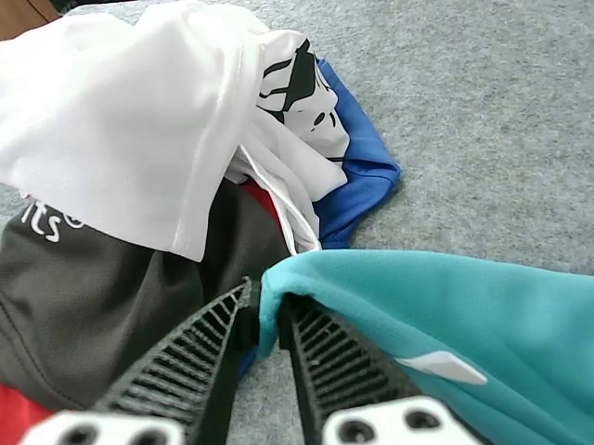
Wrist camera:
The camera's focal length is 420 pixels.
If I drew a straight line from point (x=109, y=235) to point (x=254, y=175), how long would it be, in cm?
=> Around 7.3 cm.
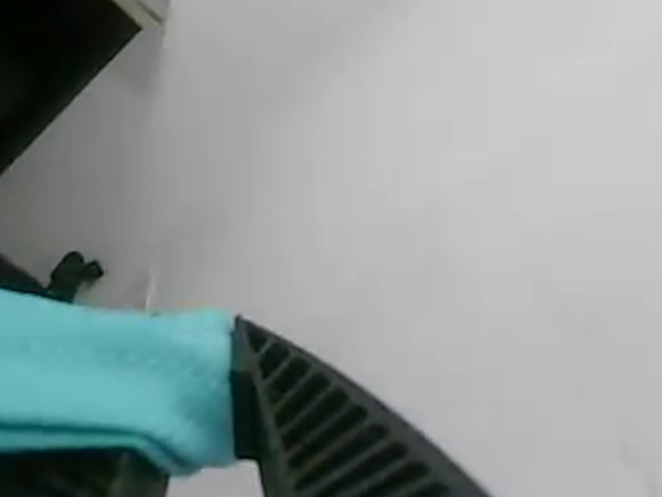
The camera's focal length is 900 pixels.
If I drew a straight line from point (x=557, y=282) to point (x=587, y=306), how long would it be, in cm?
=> Around 4.1 cm.
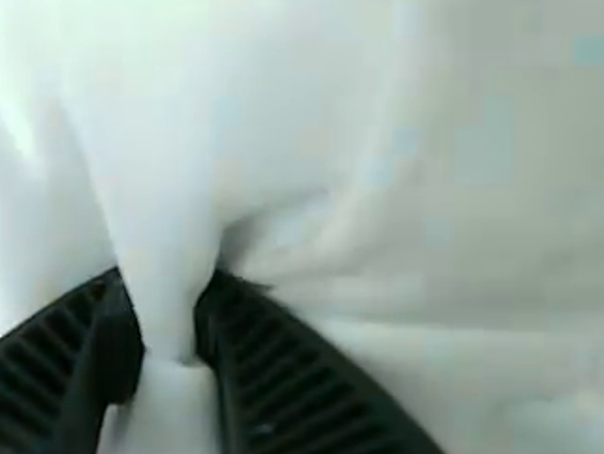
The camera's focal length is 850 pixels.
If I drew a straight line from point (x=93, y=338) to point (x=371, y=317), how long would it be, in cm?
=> Around 3.9 cm.
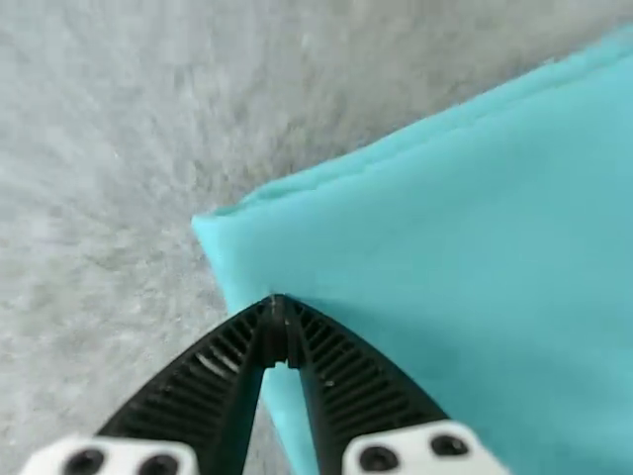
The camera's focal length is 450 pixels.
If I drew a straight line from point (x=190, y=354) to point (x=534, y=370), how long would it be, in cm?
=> Around 10.2 cm.
